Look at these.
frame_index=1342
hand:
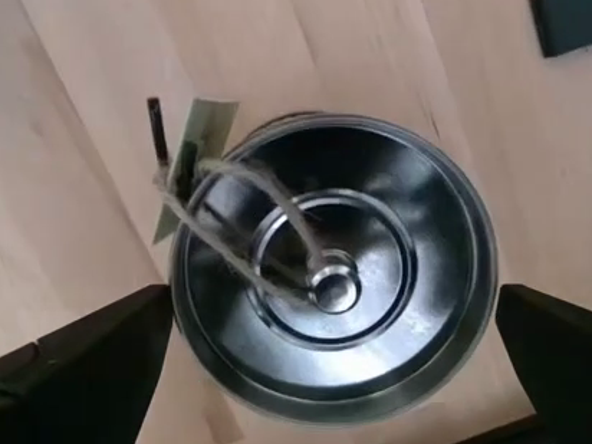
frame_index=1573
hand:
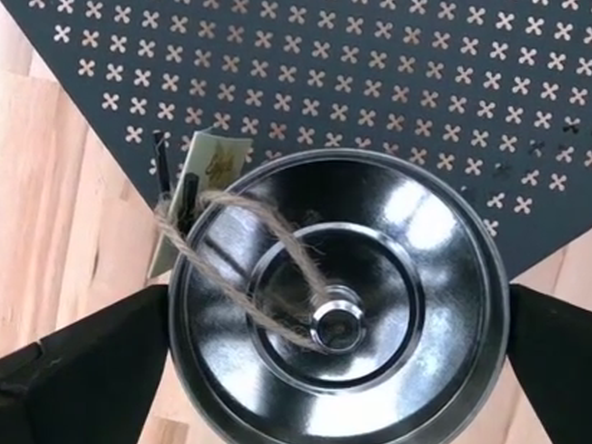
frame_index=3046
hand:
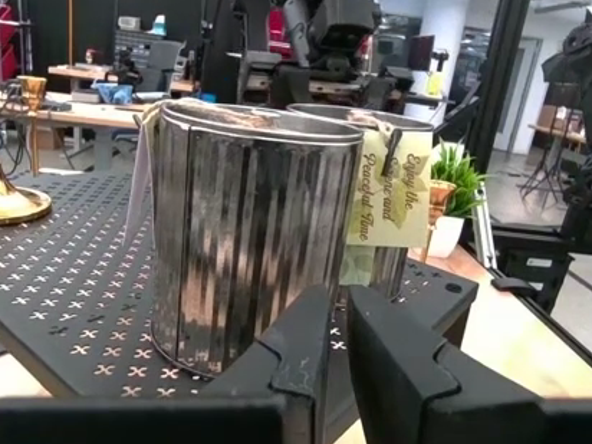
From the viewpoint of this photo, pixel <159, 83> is three thousand one hundred sixty-four millimetres away.
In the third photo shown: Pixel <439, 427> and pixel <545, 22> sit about four thousand nine hundred forty-five millimetres from each other.
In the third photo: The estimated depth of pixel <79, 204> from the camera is three hundred eighteen millimetres.
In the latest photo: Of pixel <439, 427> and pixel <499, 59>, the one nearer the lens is pixel <439, 427>.
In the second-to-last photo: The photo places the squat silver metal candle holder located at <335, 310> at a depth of ninety-four millimetres.
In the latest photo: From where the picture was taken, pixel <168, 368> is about one hundred seventy-two millimetres away.
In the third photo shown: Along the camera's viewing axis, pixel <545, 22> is four thousand one hundred seven millimetres out.
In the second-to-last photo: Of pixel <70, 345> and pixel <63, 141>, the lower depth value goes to pixel <70, 345>.
